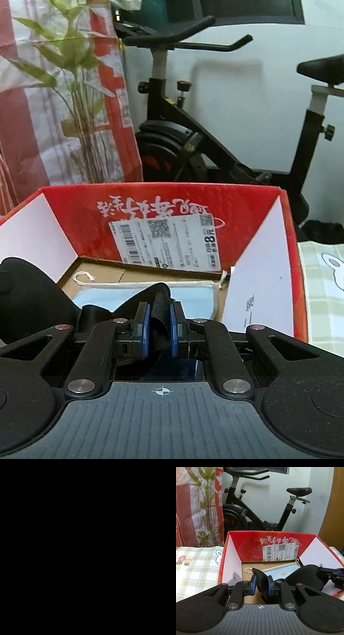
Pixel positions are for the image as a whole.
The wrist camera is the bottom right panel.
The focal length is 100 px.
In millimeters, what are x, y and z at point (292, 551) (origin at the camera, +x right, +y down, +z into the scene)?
(116, 2, 338)

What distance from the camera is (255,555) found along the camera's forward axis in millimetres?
323

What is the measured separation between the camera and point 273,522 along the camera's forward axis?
1.235 meters

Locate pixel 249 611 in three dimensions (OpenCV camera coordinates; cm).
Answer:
(-0.7, 3.9, 5.3)

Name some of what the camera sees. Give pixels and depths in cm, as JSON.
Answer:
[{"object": "open red strawberry box", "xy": [250, 541], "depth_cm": 29.1}, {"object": "light blue face mask", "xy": [282, 571], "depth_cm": 31.6}, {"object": "black eye mask", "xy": [304, 576], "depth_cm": 20.6}, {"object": "exercise bike", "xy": [252, 514], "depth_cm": 93.9}]

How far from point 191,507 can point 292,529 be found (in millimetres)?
1215

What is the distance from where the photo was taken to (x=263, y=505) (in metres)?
1.124

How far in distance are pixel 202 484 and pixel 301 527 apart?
1.184 m

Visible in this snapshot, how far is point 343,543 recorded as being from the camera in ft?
2.064

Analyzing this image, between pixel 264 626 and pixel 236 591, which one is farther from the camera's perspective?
pixel 236 591

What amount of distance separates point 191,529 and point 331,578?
68.1cm

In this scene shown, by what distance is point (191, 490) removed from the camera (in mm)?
361

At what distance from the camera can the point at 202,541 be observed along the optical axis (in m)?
0.618

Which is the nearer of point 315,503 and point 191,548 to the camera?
point 191,548

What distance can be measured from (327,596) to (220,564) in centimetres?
16.5

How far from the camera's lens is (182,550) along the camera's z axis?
1.190 ft

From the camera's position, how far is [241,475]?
0.718 meters

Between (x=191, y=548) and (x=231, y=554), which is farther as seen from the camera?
(x=191, y=548)
